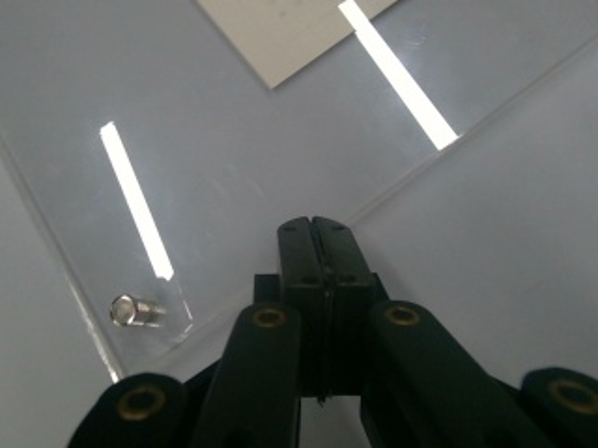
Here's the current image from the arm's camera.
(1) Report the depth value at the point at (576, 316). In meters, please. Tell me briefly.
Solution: The estimated depth of the point at (576, 316) from the camera is 0.138 metres.
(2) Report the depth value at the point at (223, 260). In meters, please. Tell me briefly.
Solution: The estimated depth of the point at (223, 260) from the camera is 0.158 metres.
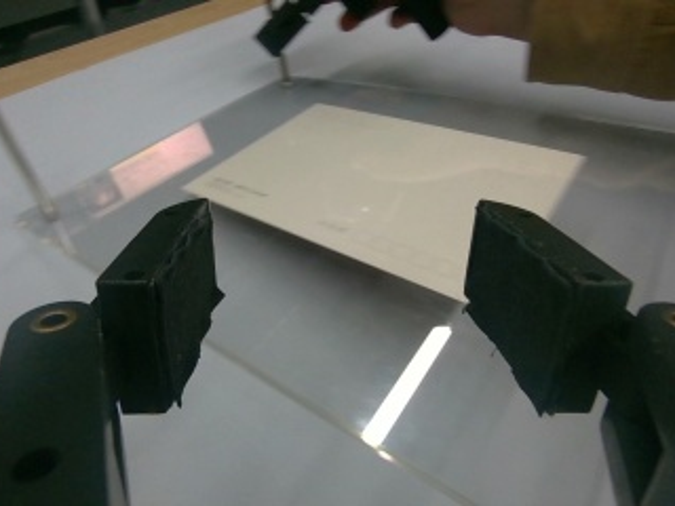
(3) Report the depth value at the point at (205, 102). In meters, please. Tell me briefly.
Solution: The estimated depth of the point at (205, 102) from the camera is 0.365 metres.
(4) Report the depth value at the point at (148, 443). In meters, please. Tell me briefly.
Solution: The estimated depth of the point at (148, 443) from the camera is 0.176 metres.
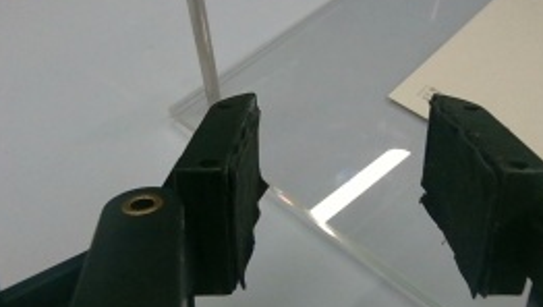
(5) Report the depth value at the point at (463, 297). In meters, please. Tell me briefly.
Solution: The estimated depth of the point at (463, 297) from the camera is 0.145 metres.
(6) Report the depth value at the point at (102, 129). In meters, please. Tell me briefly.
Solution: The estimated depth of the point at (102, 129) from the camera is 0.206 metres.
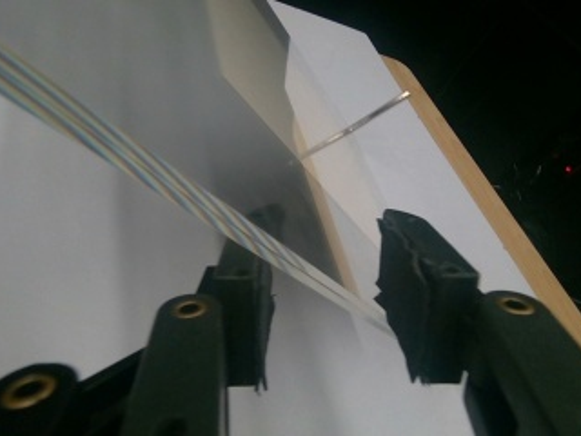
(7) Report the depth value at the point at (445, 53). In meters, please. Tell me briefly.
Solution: The estimated depth of the point at (445, 53) from the camera is 1.386 metres.
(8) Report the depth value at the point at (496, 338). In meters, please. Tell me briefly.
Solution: The estimated depth of the point at (496, 338) from the camera is 0.060 metres.
